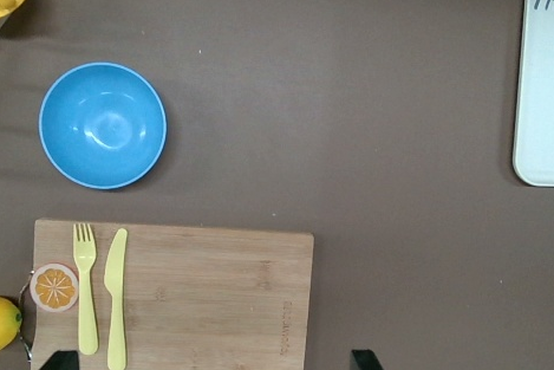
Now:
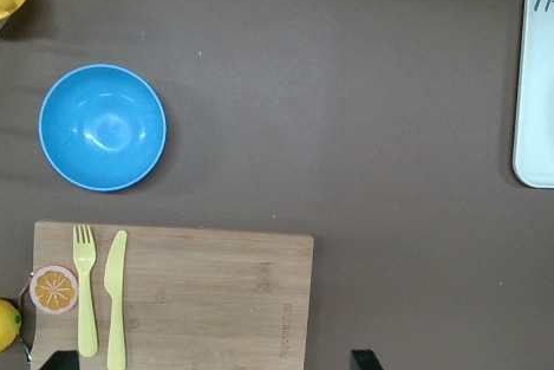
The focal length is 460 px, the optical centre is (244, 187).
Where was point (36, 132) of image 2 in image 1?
[36, 131]
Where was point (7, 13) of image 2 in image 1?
[8, 11]
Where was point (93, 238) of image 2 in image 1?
[94, 236]
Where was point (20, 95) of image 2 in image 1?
[21, 93]
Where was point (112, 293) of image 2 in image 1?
[113, 291]
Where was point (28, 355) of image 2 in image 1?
[29, 353]
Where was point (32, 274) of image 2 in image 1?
[32, 273]
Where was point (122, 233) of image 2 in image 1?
[122, 231]
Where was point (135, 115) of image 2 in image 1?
[135, 113]
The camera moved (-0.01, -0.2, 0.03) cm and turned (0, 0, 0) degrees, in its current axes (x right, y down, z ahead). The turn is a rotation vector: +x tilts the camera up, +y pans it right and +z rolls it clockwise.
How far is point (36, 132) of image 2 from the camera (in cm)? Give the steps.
Match in image 1: (36, 131)
Lens distortion: small
Corrected for the turn = (36, 131) rotated by (0, 0, 0) degrees = (36, 131)
Parallax in y = 131 - 132 = -1 px, too small to triangulate
Estimated depth ≈ 53.4 cm
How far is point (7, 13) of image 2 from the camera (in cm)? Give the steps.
Match in image 1: (8, 11)
Lens distortion: small
Corrected for the turn = (8, 11) rotated by (0, 0, 0) degrees = (8, 11)
Parallax in y = 11 - 13 = -2 px, too small to triangulate
Estimated depth ≈ 45.1 cm
